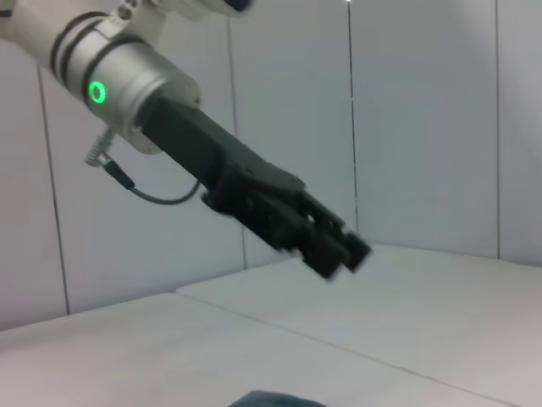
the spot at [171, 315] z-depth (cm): 86.8
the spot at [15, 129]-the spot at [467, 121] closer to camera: spot at [15, 129]
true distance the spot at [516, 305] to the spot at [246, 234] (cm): 54.9
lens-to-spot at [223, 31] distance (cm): 103.5
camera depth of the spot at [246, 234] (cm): 112.9
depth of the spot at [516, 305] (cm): 82.7
